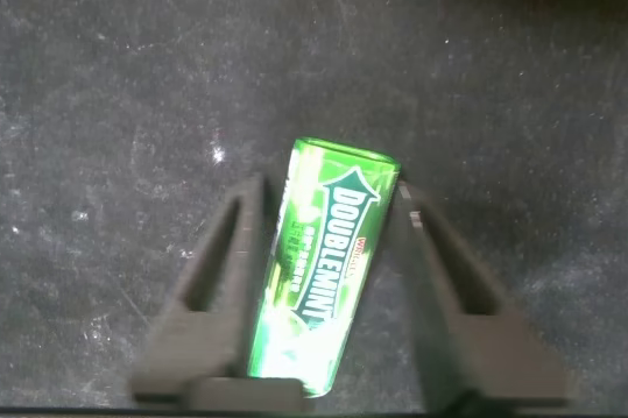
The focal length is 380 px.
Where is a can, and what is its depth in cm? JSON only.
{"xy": [341, 177], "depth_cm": 10.6}
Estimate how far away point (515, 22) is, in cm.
10.7
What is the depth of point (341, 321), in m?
0.120
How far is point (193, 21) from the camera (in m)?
0.109
